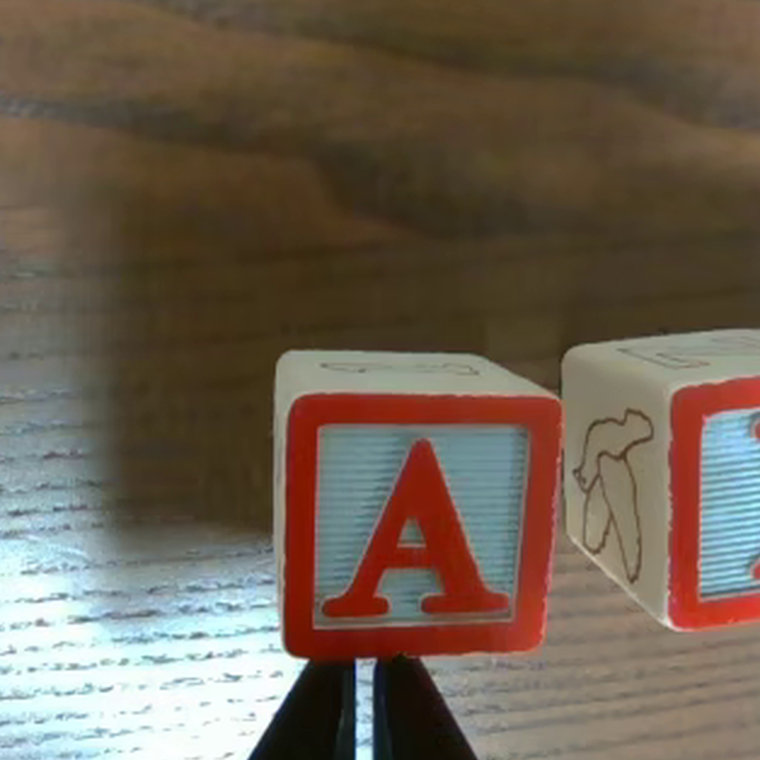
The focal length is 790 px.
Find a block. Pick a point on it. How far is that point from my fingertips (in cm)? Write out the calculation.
Where the fingertips would meet: at (351, 688), depth ~ 9.5 cm
Block: at (415, 434), depth ~ 8.0 cm
Ahead = object depth - fingertip depth = 8.0 - 9.5 = -1.5 cm
Right of the fingertips ~ 0.7 cm
Down from the fingertips ~ -3.1 cm
Distance = sqrt(ahead**2 + right**2 + down**2) = sqrt((-1.5)**2 + 0.7**2 + (-3.1)**2) = 3.5 cm
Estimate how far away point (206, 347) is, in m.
0.105
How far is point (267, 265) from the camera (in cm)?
10.4
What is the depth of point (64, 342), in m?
0.103
